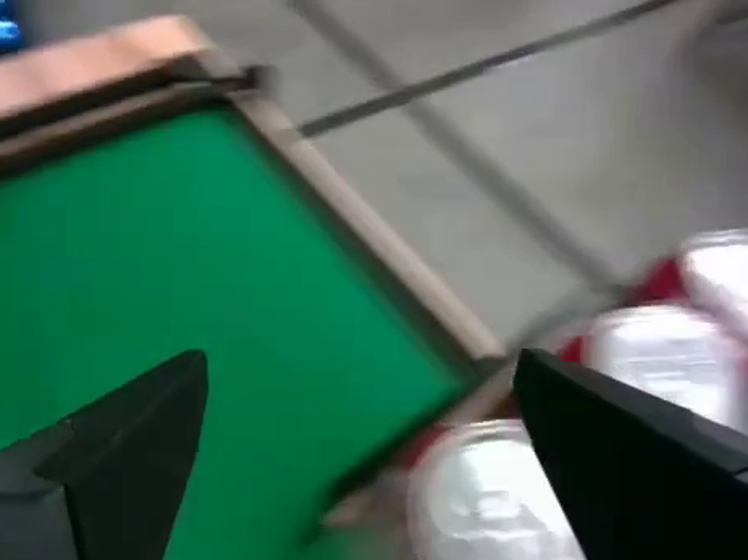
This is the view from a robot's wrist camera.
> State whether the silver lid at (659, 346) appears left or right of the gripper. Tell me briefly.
Pretty sure it's right.
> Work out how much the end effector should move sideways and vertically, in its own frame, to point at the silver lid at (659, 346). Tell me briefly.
Shift 10.7cm to the right and 2.8cm down.
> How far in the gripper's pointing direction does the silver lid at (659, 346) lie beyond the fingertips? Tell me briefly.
6.8cm ahead.
